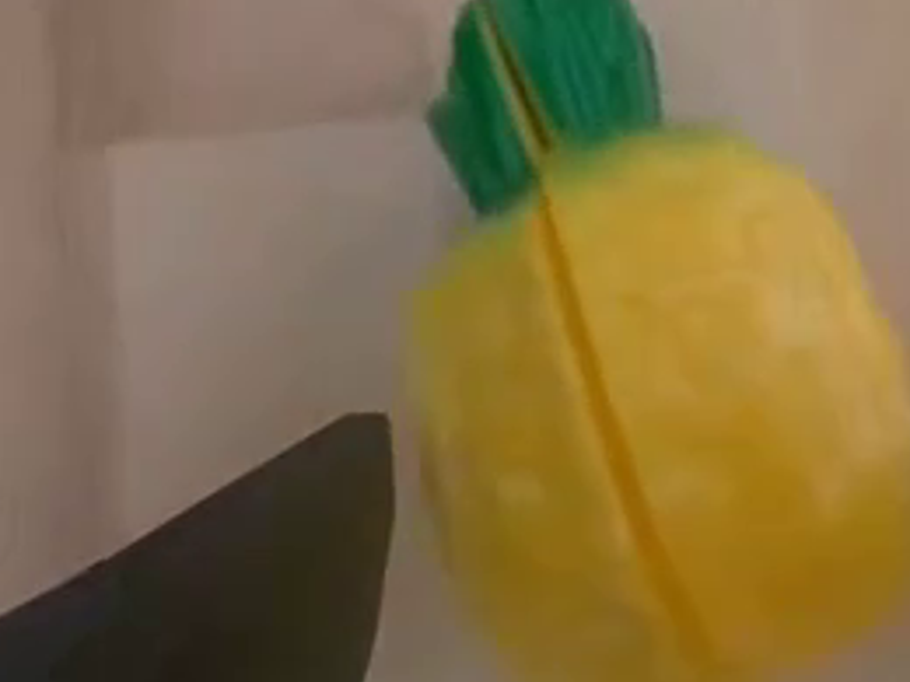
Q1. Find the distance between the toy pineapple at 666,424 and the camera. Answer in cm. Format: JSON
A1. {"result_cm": 10}

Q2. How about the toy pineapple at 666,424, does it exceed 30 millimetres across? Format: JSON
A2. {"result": true}

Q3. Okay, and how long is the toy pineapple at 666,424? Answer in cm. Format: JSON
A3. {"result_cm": 7}

